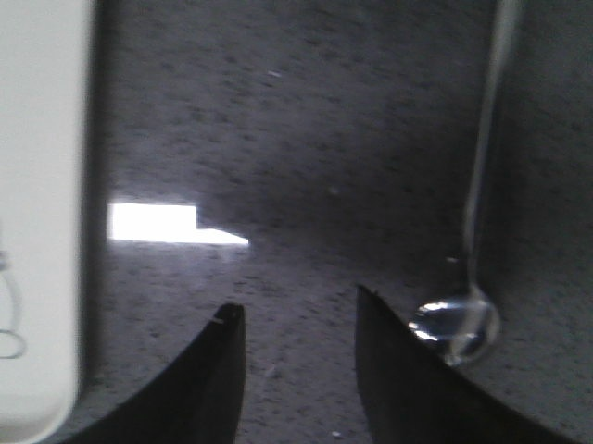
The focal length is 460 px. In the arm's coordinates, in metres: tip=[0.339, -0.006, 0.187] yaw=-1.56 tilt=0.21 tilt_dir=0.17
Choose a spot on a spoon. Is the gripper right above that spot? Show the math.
Spoon: at (458, 324)
Spot straight below the gripper: (309, 259)
Offset right in the image ≈ 0.063 m
Offset up in the image ≈ -0.030 m
Image right, in the arm's axes = (cos(yaw), sin(yaw)) = (cos(-1.56), sin(-1.56)) = (0.011, -1.000)
Image up, in the arm's axes = (-sin(yaw), cos(yaw)) = (1.000, 0.011)
Move = offset right × image right + offset up × image up = 0.063 × (0.011, -1.000) + (-0.030) × (1.000, 0.011) = (-0.029, -0.063) m
Goal = tip + move = (0.339, -0.006) + (-0.029, -0.063) = (0.310, -0.069) m
Distance to move = √((-0.029)² + (-0.063)²) = 0.069 m
Lined up (within 0.02 m)? 0.069 ≥ 0.02, so no
